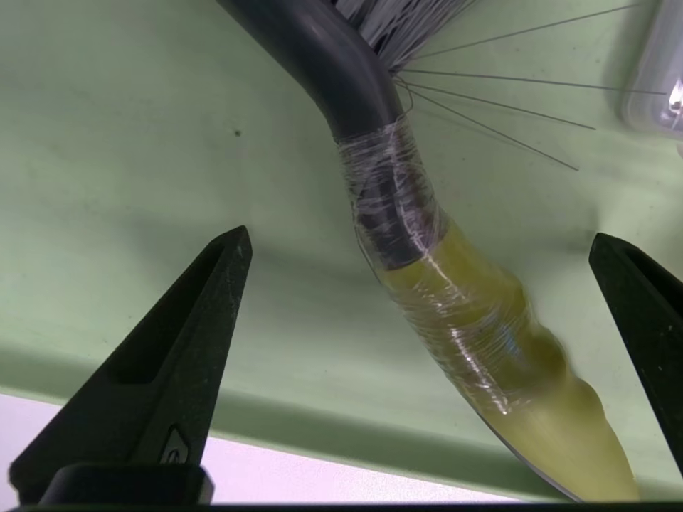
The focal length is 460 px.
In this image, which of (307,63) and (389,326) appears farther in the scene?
(389,326)

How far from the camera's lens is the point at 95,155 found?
0.13 meters

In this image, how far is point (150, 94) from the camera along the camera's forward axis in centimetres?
12.1

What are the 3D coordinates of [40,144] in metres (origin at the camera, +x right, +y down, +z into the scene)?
(-0.078, -0.029, 0.127)

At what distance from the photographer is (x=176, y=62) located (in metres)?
0.12

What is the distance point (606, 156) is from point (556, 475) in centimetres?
8.7

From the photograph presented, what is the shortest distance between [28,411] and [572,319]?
0.577ft

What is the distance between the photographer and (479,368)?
0.11 m

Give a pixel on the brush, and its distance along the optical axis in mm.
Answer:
(454, 312), 102 mm

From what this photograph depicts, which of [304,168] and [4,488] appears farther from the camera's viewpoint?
[4,488]

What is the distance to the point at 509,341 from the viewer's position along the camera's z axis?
10.6 centimetres

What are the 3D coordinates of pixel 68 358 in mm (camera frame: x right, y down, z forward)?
(-83, 32, 148)

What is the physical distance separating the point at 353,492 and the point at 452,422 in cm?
4.6

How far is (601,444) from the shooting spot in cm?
11.8

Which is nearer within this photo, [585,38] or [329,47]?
[329,47]

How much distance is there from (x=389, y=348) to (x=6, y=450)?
0.13 metres

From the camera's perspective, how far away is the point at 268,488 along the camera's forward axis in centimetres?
16.3

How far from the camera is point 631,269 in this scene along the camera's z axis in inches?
3.76
